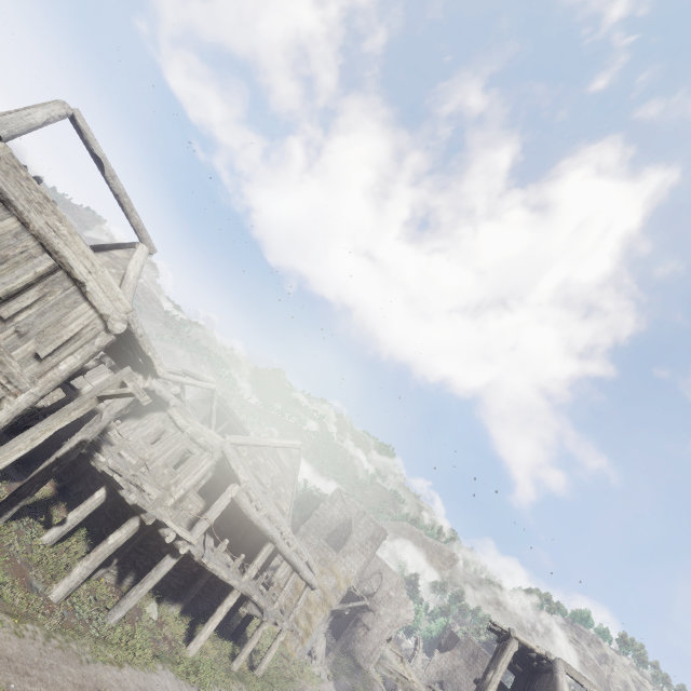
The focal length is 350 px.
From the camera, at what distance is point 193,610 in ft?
53.1

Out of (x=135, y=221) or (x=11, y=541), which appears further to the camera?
(x=135, y=221)

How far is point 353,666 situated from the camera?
3834 centimetres

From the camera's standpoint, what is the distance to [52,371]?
30.0 feet

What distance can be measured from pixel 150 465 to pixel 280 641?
12326 mm

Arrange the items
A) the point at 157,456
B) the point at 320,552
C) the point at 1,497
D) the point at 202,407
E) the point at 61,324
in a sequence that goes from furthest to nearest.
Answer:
the point at 202,407 > the point at 320,552 > the point at 157,456 > the point at 1,497 > the point at 61,324

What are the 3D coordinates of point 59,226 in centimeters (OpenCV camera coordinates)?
(-693, -289, 838)

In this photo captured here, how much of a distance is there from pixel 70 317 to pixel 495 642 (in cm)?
10262

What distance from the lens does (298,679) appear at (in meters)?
22.4

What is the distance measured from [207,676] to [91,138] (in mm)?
18971

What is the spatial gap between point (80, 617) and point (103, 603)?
213cm

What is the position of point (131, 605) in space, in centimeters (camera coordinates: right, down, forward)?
(-665, 806, 1072)

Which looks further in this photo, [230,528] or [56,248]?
[230,528]

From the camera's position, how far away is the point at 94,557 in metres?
9.52

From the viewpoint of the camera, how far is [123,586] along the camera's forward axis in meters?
12.9

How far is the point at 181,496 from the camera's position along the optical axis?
13.5m

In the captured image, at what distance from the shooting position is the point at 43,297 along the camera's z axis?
857 cm

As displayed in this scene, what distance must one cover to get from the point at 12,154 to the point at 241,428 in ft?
112

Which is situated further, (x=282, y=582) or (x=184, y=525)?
(x=282, y=582)

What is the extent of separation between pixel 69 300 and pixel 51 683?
8.24m

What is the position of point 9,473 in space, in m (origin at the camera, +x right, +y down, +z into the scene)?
(-11.51, 4.38, 11.82)

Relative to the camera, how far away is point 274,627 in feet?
86.8

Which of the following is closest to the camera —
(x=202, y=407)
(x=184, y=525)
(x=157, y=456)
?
(x=184, y=525)
